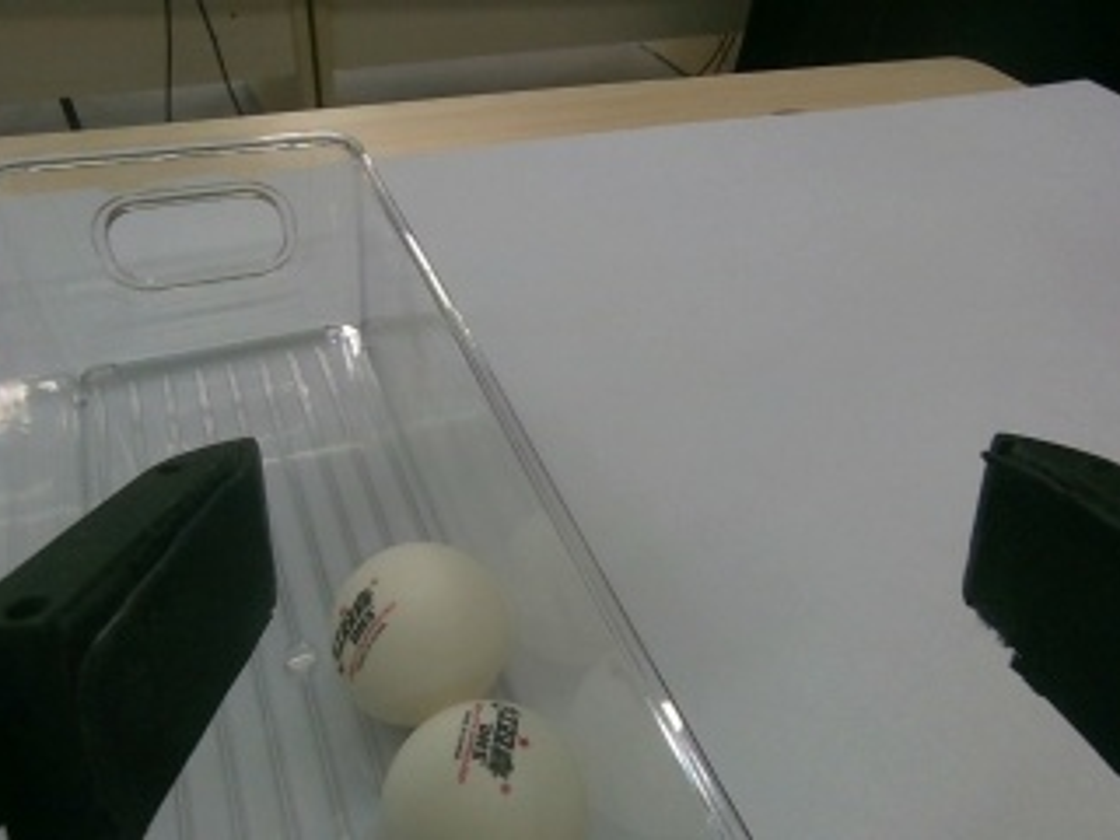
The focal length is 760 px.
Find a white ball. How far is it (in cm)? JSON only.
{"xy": [421, 628], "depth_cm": 15.5}
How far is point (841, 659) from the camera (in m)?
0.208
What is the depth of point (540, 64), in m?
1.554
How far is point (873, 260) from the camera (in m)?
0.356
